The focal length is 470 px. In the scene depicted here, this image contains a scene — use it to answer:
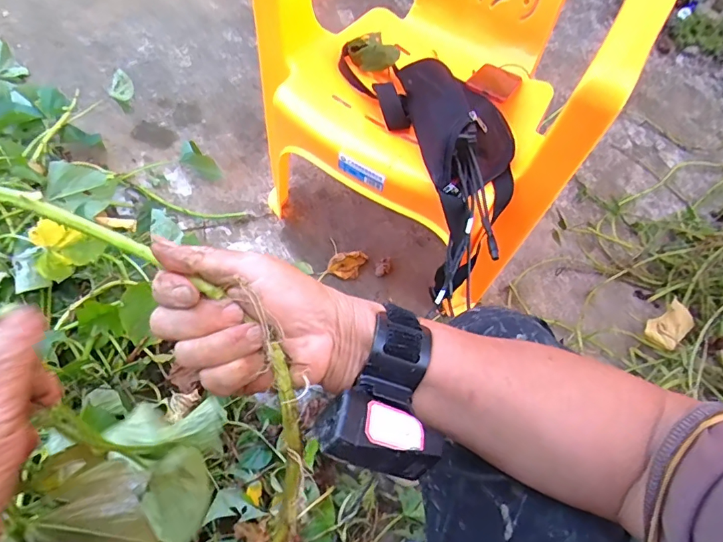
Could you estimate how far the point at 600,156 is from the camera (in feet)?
3.88

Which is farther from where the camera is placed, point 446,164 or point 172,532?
point 446,164

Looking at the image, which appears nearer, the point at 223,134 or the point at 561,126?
the point at 561,126

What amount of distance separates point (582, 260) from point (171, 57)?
113.3 cm

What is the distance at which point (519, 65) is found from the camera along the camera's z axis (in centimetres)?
81.6

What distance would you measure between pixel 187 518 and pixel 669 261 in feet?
3.18

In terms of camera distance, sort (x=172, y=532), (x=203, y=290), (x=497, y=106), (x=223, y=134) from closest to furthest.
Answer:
(x=203, y=290) → (x=172, y=532) → (x=497, y=106) → (x=223, y=134)

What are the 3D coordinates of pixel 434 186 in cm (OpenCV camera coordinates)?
(9.8, -11.4, 63.7)

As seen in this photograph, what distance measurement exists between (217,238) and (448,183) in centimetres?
55.1

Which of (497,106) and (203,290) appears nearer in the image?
(203,290)

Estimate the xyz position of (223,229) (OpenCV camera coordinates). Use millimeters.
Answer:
(-289, -86, 994)

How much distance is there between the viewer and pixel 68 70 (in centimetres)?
118.4

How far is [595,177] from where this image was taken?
45.05 inches

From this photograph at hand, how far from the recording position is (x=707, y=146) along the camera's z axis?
1215mm

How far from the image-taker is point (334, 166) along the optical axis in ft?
2.38

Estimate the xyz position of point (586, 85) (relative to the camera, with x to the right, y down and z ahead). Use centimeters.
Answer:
(24.7, -20.3, 52.1)

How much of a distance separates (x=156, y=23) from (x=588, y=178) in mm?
1233

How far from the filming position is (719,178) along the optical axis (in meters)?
1.08

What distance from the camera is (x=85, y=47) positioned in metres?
1.24

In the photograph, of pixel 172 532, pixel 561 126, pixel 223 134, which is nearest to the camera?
pixel 172 532

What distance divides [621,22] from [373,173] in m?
0.36

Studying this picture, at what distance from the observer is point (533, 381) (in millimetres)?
276

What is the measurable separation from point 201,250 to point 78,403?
24.66 inches
